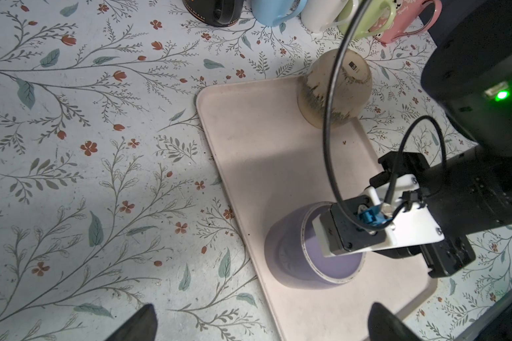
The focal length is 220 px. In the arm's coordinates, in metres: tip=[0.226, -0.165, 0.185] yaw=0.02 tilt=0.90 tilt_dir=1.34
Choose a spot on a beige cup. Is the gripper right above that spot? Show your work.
Beige cup: pixel (353, 91)
Going straight down, the gripper lands at: (214, 298)
Error right in the image ≈ 0.159 m
Error up in the image ≈ 0.244 m
Image right, in the arm's axes = (cos(yaw), sin(yaw)) = (cos(0.02), sin(0.02)) = (1.000, 0.020)
Image up, in the arm's axes = (-sin(yaw), cos(yaw)) = (-0.020, 1.000)
Move = error right * image right + error up * image up = 0.159 * (1.000, 0.020) + 0.244 * (-0.020, 1.000) = (0.154, 0.247) m
Target = tip + move = (0.226, -0.165) + (0.154, 0.247) = (0.380, 0.082) m
Length of the move = sqrt(0.154^2 + 0.247^2) = 0.291 m
Lined up (within 0.02 m)? 0.291 >= 0.02, so no
